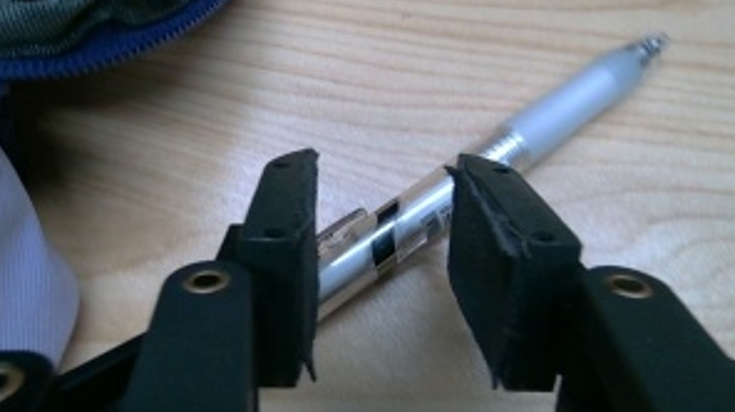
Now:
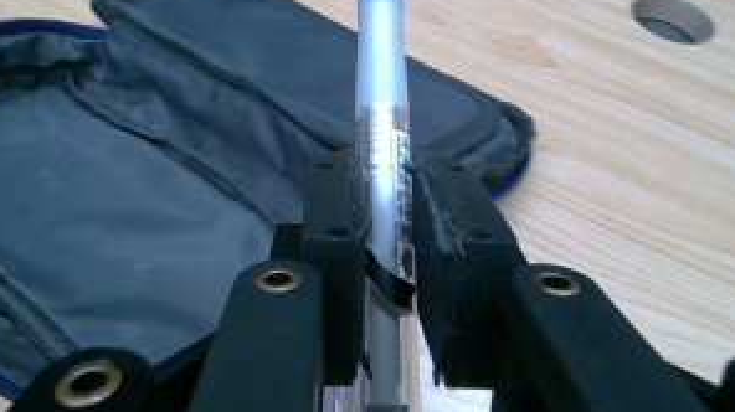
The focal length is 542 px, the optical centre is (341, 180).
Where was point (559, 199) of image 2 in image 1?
[329, 9]
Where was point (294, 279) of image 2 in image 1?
on the gripper
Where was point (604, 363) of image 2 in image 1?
on the gripper
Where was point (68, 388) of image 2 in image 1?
on the gripper
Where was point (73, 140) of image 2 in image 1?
out of view
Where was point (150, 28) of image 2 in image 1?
out of view
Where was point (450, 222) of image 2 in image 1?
on the gripper
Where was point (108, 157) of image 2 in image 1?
out of view
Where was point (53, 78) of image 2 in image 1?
out of view
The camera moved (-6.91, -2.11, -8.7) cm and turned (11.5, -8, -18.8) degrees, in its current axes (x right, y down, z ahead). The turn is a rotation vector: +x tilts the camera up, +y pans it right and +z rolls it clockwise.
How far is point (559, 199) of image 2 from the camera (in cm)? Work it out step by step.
In image 1: (329, 9)
Lens distortion: small
Corrected for the turn = (329, 9) rotated by (-11.5, 8, 18.8) degrees = (440, 137)
Disparity in x = 440 - 559 = -119 px
Pixels from centre = 440 - 341 = 99 px
Depth = (focal length × move right - pixels from centre × move ahead) / disparity = (542 × (-6.91) - 99 × (-8.7)) / (-119) = (-3745.22 - (-861.3)) / (-119) = -2883.92 / (-119) = 24.2 cm
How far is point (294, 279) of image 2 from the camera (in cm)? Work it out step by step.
In image 1: it moves with the camera, so can't triangulate
Depth by eye ≈ 7.1 cm
